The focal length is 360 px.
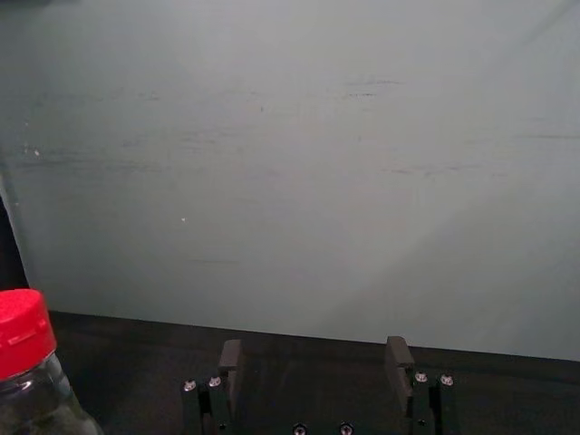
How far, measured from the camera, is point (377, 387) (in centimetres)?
57.3

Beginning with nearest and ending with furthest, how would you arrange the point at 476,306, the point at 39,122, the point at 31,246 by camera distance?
the point at 476,306
the point at 39,122
the point at 31,246

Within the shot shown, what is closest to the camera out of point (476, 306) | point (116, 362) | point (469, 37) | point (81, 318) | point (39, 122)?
point (116, 362)

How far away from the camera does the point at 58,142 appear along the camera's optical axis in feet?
2.360

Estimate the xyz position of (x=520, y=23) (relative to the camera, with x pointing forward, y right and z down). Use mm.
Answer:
(509, 333, -282)

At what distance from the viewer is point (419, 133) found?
1.899 feet

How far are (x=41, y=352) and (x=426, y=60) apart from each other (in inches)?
23.30

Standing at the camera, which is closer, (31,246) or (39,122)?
(39,122)

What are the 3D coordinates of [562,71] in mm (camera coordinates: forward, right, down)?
(516, 398, -215)

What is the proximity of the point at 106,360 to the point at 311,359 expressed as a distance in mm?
335

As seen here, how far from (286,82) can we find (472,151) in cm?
32.4

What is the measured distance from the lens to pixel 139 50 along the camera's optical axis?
631 millimetres

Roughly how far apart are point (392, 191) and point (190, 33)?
440 mm

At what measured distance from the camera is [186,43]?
0.611 m

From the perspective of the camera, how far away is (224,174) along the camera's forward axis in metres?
0.667

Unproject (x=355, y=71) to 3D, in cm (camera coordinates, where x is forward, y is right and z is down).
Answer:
(57.1, 10.6, -23.7)

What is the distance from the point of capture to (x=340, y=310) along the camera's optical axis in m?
0.704

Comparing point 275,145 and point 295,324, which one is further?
point 295,324

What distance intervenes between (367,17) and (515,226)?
0.415 meters

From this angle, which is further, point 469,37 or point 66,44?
point 66,44

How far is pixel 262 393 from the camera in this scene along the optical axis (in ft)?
1.830

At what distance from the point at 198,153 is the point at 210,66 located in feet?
0.507

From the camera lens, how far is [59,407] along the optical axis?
140 millimetres
